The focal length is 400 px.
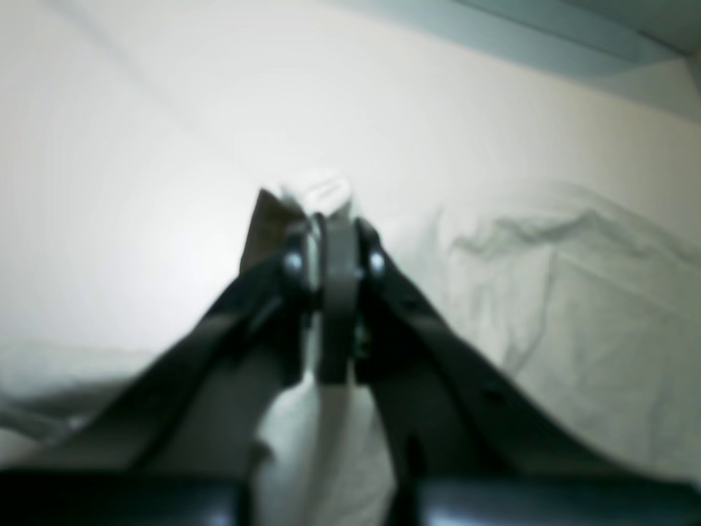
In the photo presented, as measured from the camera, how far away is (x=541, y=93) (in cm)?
44.8

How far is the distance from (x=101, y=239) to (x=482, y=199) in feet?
1.034

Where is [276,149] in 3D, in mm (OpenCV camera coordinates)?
(-62, -94, 325)

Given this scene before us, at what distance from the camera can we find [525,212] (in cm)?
38.3

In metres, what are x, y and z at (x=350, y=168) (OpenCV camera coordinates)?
(-0.001, -0.081, 0.340)

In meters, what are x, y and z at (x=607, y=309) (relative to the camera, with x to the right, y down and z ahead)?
(0.230, 0.042, 0.372)

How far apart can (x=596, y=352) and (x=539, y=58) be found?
33.0 cm

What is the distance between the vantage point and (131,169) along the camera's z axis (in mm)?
282

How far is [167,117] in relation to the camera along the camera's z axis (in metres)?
0.305

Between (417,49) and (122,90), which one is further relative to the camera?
(417,49)

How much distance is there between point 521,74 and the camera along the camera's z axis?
1.472 ft

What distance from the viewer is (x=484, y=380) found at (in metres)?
0.067

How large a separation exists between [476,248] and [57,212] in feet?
1.064

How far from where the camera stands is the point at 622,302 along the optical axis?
0.380 metres

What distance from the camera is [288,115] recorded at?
34.0cm

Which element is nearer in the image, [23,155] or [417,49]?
[23,155]

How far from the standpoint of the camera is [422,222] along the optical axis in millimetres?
344

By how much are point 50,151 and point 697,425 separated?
0.568 m

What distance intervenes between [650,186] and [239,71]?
441 millimetres

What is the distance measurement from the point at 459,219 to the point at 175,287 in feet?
0.791
